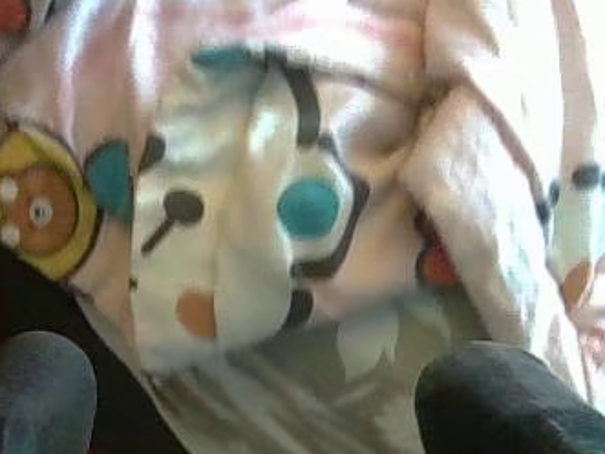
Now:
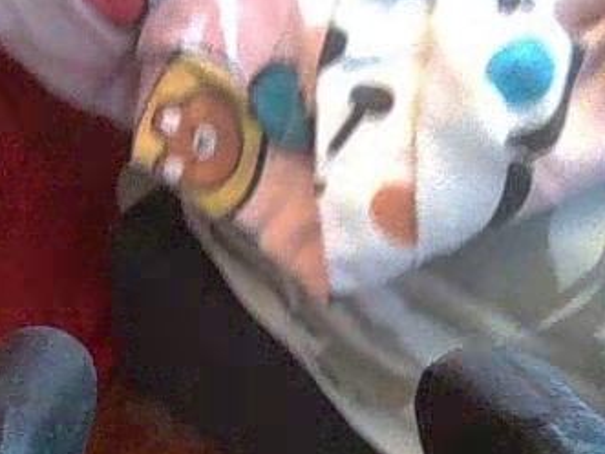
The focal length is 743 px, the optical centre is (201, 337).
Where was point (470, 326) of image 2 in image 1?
[280, 392]
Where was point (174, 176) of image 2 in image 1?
[12, 240]
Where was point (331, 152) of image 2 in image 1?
[145, 252]
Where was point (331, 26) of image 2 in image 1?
[151, 132]
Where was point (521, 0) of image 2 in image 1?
[318, 138]
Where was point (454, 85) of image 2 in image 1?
[251, 210]
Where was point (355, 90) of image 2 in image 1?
[169, 196]
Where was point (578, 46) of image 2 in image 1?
[366, 183]
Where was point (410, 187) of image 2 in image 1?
[210, 293]
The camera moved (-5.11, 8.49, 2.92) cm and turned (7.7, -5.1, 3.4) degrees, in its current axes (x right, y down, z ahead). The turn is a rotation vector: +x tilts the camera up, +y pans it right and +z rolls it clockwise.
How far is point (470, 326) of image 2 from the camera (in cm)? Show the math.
In image 1: (280, 392)
Lens distortion: small
Without the rotation = (280, 392) rotated by (-7.7, 5.1, -3.4) degrees = (356, 489)
Disparity in y = 489 - 326 = 163 px
Pixels from centre = 489 - 337 = 152 px
Depth = (focal length × move down - pixels from centre × move ahead) / disparity = (743 × 8.49 - 152 × 2.92) / 163 = (6308.07 - 443.84) / 163 = 5864.23 / 163 = 36.0 cm
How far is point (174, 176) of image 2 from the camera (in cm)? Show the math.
In image 1: (12, 240)
Lens distortion: small
Without the rotation = (12, 240) rotated by (-7.7, 5.1, -3.4) degrees = (80, 350)
Disparity in y = 350 - 176 = 174 px
Pixels from centre = 350 - 337 = 13 px
Depth = (focal length × move down - pixels from centre × move ahead) / disparity = (743 × 8.49 - 13 × 2.92) / 174 = (6308.07 - 37.96) / 174 = 6270.11 / 174 = 36.0 cm
